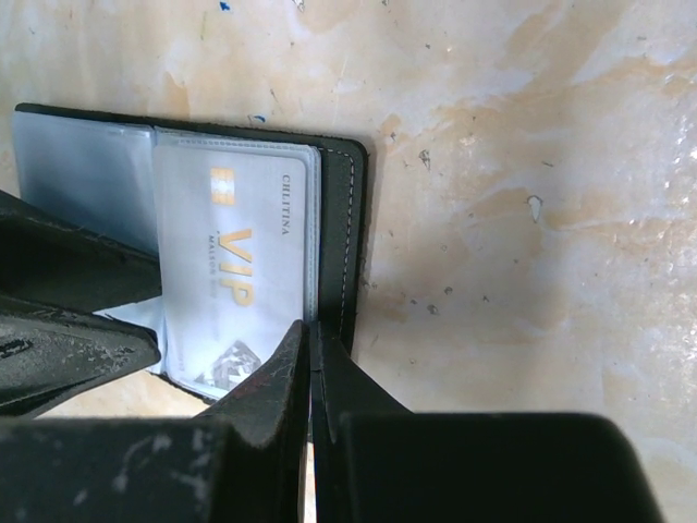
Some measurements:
(1) Distance of pixel (636,69) from the lens? Use cm. No need to be exact. Say it as you would aloud.
Solution: Ten centimetres
(2) How far back from the lens is pixel (611,292)? Use cm. No need to be exact. Say it as you would aloud.
Solution: Twelve centimetres
(3) How far is pixel (286,172) from me, looking through this camera? Use cm. No need to be exact. Say it as you would aloud.
Solution: Thirteen centimetres
(4) Along the viewing direction, how far away is pixel (101,217)? Use cm. No need to be exact. Say it as you would aloud.
Solution: Seventeen centimetres
(5) Range to pixel (500,321)? Use cm. No need to be exact. Say it as you would aloud.
Solution: Thirteen centimetres
(6) Compute the depth of pixel (608,175) in camera coordinates. Use cm. No need to be exact. Say it as you would aloud.
Solution: Eleven centimetres
(7) Pixel (552,60) is how far from the camera? Use cm. No need to be exact. Say it as you would aloud.
Solution: Eleven centimetres
